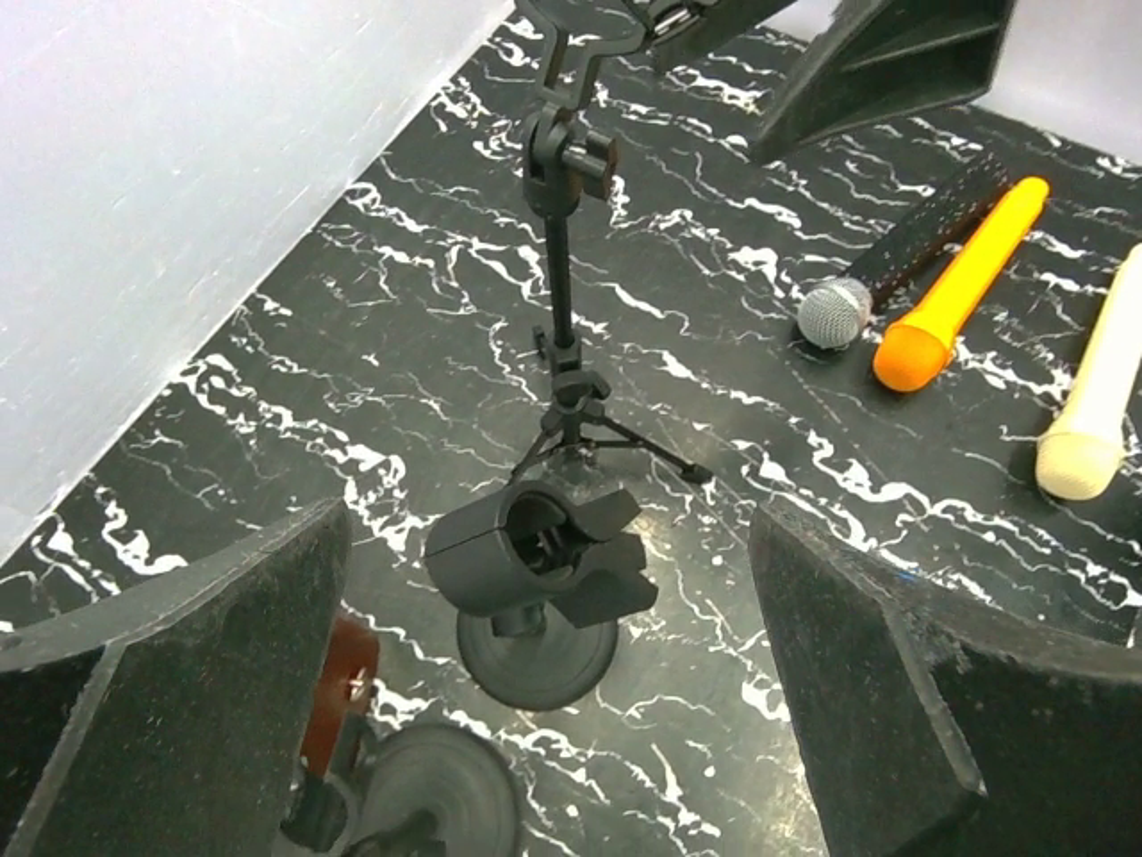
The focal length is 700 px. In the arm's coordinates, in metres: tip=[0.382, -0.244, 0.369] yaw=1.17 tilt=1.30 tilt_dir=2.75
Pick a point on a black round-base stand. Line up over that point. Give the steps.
Black round-base stand: pixel (541, 670)
Where the gripper would land: (577, 677)
Error right in the picture ≈ -0.023 m
Error up in the picture ≈ 0.004 m
Picture right, in the arm's axes = (cos(yaw), sin(yaw)) = (cos(1.17), sin(1.17)) = (0.390, 0.921)
Picture up, in the arm's axes = (-sin(yaw), cos(yaw)) = (-0.921, 0.390)
Move = error right × picture right + error up × picture up = -0.023 × (0.390, 0.921) + 0.004 × (-0.921, 0.390) = (-0.013, -0.020) m
New position = tip + move = (0.382, -0.244) + (-0.013, -0.020) = (0.369, -0.264) m
Length of the move = √((-0.013)² + (-0.020)²) = 0.024 m
Lined up already (within 0.02 m)? 0.024 ≥ 0.02, so no
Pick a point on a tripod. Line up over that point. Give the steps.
Tripod: pixel (568, 159)
Where the gripper would land: (577, 677)
Error right in the picture ≈ 0.003 m
Error up in the picture ≈ 0.146 m
Picture right, in the arm's axes = (cos(yaw), sin(yaw)) = (cos(1.17), sin(1.17)) = (0.390, 0.921)
Picture up, in the arm's axes = (-sin(yaw), cos(yaw)) = (-0.921, 0.390)
Move = error right × picture right + error up × picture up = 0.003 × (0.390, 0.921) + 0.146 × (-0.921, 0.390) = (-0.133, 0.060) m
New position = tip + move = (0.382, -0.244) + (-0.133, 0.060) = (0.249, -0.184) m
Length of the move = √((-0.133)² + 0.060²) = 0.146 m
Lined up already (within 0.02 m)? 0.146 ≥ 0.02, so no
